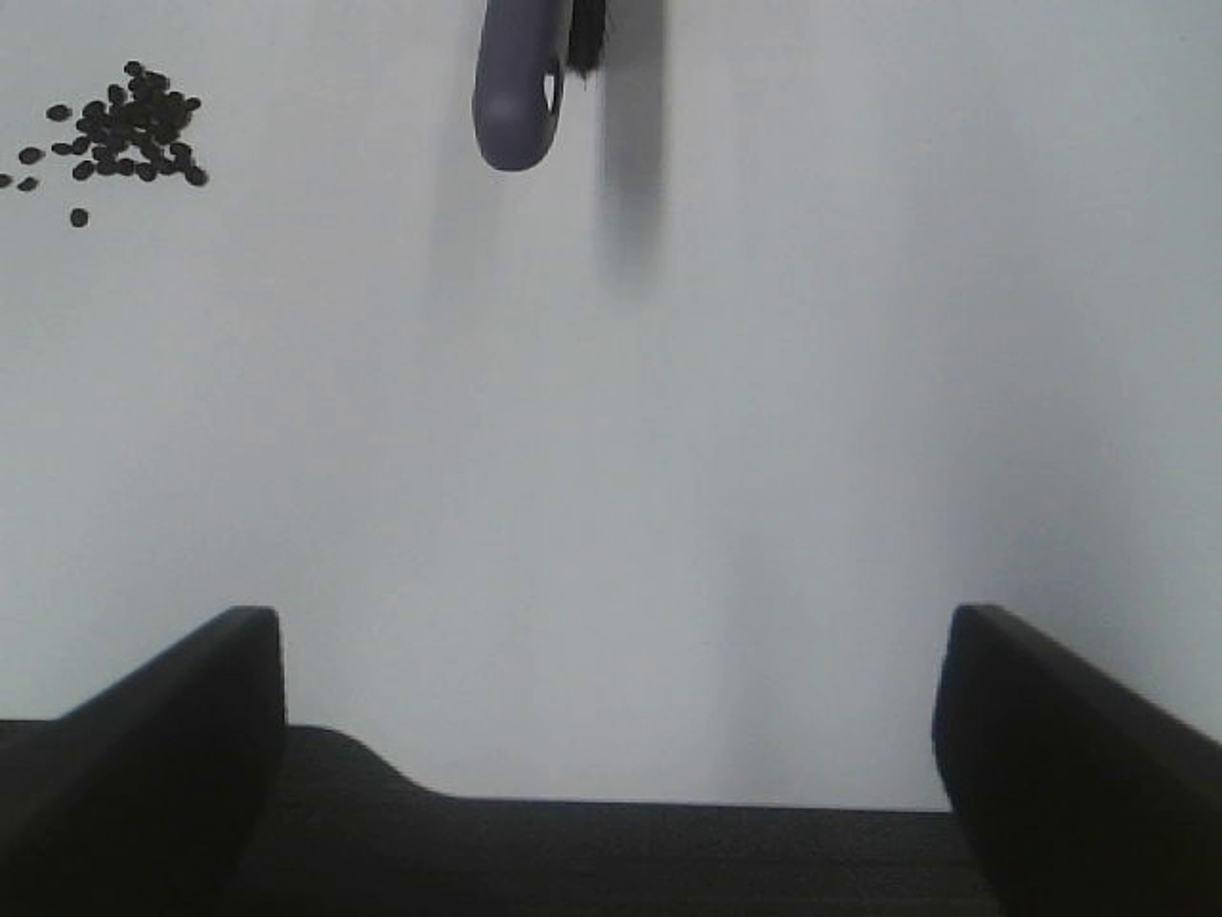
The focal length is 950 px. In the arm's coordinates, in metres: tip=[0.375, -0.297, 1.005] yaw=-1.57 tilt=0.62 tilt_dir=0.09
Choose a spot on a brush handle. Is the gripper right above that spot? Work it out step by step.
Brush handle: at (524, 46)
Where the gripper would land: (634, 672)
Offset right in the image ~ -0.035 m
Offset up in the image ~ 0.202 m
Image right, in the arm's axes = (cos(yaw), sin(yaw)) = (cos(-1.57), sin(-1.57)) = (0.001, -1.000)
Image up, in the arm's axes = (-sin(yaw), cos(yaw)) = (1.000, 0.001)
Move = offset right * image right + offset up * image up = -0.035 * (0.001, -1.000) + 0.202 * (1.000, 0.001) = (0.202, 0.035) m
Target = tip + move = (0.375, -0.297) + (0.202, 0.035) = (0.577, -0.262) m
Distance to move = sqrt(0.202**2 + 0.035**2) = 0.205 m
Lined up (within 0.02 m)? 0.205 >= 0.02, so no
